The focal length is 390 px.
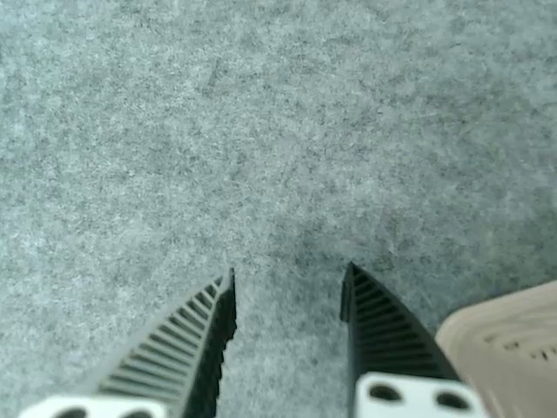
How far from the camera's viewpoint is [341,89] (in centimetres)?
16.5

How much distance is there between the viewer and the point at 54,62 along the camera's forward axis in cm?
17.0

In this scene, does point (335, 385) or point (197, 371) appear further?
point (335, 385)

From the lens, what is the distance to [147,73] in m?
0.169

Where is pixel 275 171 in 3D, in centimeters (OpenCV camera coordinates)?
(0.2, -1.4, 16.6)

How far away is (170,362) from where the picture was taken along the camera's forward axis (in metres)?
0.087

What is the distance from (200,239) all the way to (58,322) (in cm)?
7.1

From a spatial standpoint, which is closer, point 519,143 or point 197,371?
point 197,371

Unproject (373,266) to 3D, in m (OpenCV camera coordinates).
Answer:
(0.042, 0.025, 0.164)

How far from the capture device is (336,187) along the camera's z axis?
16.5 centimetres

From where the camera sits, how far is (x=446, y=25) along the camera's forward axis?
0.541 feet

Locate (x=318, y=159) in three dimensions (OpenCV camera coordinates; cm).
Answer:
(2.0, -1.9, 16.5)

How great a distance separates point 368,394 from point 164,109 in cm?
13.7

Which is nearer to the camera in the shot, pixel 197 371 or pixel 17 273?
pixel 197 371

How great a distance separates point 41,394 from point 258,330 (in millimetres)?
98

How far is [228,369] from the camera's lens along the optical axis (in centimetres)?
16.7

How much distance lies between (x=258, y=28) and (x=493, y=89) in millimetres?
100

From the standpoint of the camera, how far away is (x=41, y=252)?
0.558ft

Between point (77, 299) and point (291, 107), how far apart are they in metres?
0.122

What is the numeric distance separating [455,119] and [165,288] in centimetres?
14.0

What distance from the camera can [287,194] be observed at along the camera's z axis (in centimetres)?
16.5
